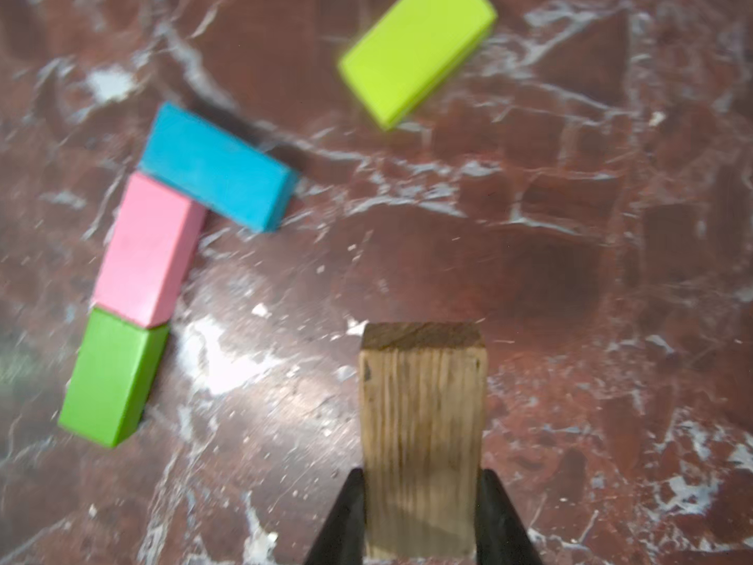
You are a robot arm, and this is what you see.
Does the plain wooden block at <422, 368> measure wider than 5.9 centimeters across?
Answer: No.
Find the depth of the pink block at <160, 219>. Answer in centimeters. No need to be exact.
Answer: 16 centimeters.
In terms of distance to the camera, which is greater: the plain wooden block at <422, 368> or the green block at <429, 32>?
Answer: The green block.
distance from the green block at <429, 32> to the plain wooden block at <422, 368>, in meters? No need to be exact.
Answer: 0.13 meters.
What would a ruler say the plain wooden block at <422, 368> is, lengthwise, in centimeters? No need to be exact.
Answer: 6 centimeters.
